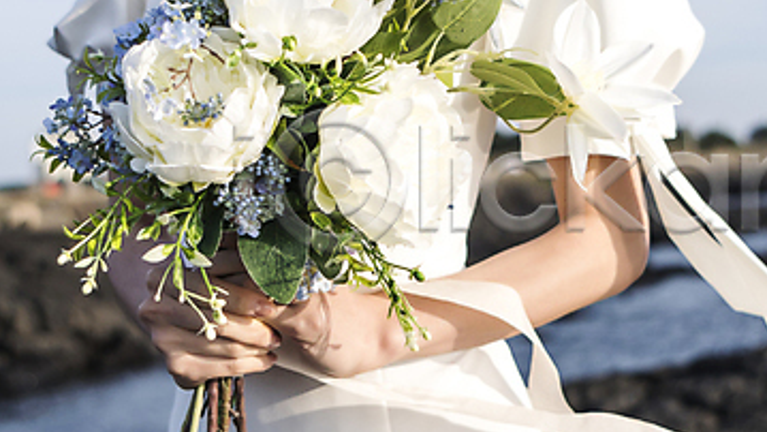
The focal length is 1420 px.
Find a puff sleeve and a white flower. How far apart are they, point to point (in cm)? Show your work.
Puff sleeve: pixel (659, 60), depth ≈ 108.5 cm
White flower: pixel (599, 84), depth ≈ 99.8 cm
Gap across the image ≈ 5.5 cm
Depth gap = 108.5 − 99.8 = 8.7 cm
Straight-line distance = √(gap across the image² + depth gap²) = √(5.5² + 8.7²) = 10.3 cm
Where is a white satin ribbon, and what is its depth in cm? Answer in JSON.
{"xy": [629, 426], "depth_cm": 110.4}
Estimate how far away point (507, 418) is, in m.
1.100
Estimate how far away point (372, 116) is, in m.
0.890
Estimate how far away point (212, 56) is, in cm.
89.8
